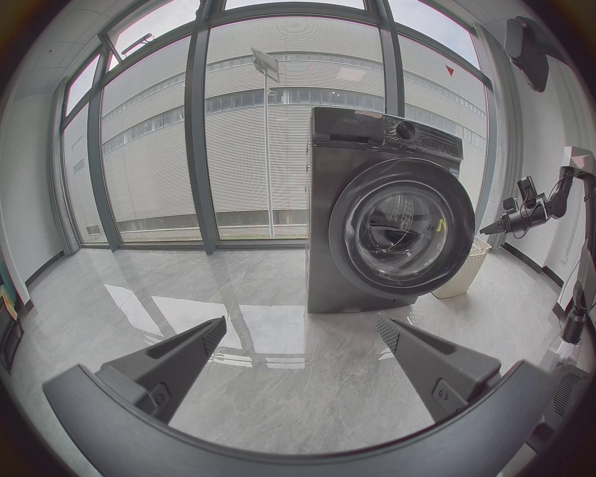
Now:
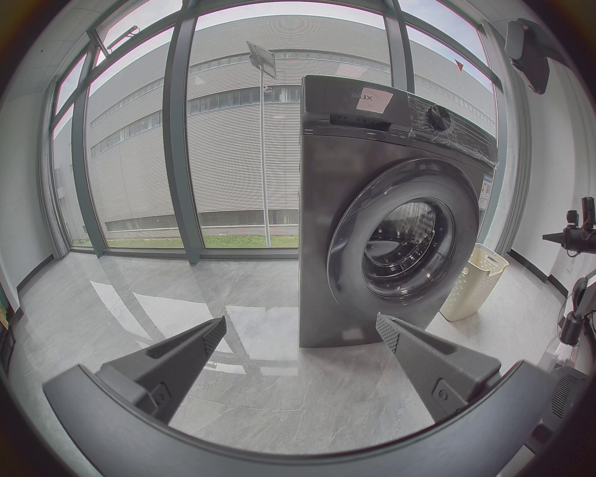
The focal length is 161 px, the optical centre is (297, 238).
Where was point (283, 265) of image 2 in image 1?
[291, 253]
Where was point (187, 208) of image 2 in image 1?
[206, 203]
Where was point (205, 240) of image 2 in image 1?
[219, 232]
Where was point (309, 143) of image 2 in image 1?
[316, 152]
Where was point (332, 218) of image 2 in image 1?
[331, 201]
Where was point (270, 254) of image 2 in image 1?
[279, 244]
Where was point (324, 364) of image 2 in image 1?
[328, 327]
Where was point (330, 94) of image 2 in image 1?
[329, 120]
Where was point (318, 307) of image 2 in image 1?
[323, 272]
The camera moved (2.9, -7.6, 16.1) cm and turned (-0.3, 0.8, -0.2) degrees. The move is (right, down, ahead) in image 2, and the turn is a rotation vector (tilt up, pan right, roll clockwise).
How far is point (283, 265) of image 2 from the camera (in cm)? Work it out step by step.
Same point in image 1: (291, 253)
Lens distortion: small
Without the rotation = (291, 253) rotated by (0.3, -0.8, 0.2) degrees = (289, 252)
Parallax in y = 252 - 265 = -13 px
Pixels from centre = 252 - 238 = 14 px
Depth = (focal length · move down - pixels from centre · move ahead) / parallax = (161 · (-7.6) - 14 · 16.1) / (-13) = (-1223.6 - 225.4) / (-13) = -1449 / (-13) = 111.5 cm
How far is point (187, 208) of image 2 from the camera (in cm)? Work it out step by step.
Same point in image 1: (206, 203)
Lens distortion: too large to triangulate
Estimated depth ≈ 98.3 cm
